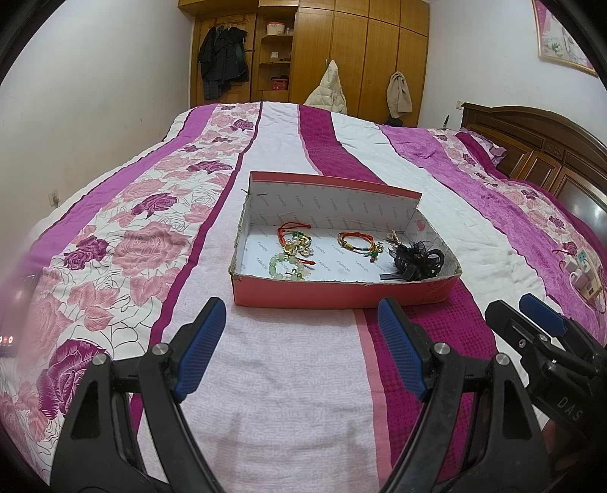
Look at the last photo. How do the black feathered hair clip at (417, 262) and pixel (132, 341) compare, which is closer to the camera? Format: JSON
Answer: {"value": "pixel (132, 341)"}
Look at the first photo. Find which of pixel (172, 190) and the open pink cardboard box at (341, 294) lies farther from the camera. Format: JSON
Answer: {"value": "pixel (172, 190)"}
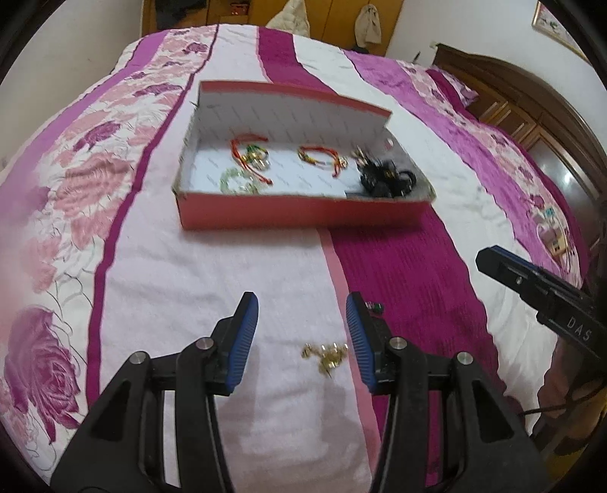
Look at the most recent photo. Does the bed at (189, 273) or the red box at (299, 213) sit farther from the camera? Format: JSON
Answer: {"value": "red box"}
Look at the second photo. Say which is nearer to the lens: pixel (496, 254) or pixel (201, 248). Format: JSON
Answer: {"value": "pixel (496, 254)"}
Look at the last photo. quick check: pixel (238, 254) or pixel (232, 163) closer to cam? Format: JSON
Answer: {"value": "pixel (238, 254)"}
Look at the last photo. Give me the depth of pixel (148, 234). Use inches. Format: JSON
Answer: {"value_in": 6.9}
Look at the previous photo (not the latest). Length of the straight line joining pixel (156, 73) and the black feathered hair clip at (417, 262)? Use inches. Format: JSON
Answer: {"value_in": 106.0}
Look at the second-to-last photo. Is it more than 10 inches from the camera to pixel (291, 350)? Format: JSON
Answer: {"value": false}
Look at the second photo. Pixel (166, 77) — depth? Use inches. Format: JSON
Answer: {"value_in": 17.0}
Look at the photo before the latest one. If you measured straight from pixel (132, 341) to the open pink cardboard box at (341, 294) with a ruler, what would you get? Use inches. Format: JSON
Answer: {"value_in": 8.4}
